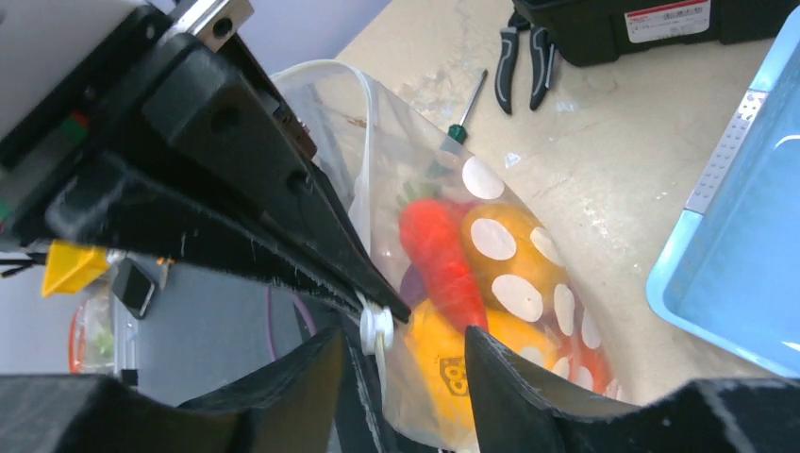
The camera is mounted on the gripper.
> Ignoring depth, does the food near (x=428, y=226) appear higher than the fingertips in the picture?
Yes.
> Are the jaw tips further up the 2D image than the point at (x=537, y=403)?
Yes.
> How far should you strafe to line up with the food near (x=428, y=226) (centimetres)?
That's 1.3 centimetres to the right.
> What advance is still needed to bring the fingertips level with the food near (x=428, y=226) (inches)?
Estimated 2.5 inches.
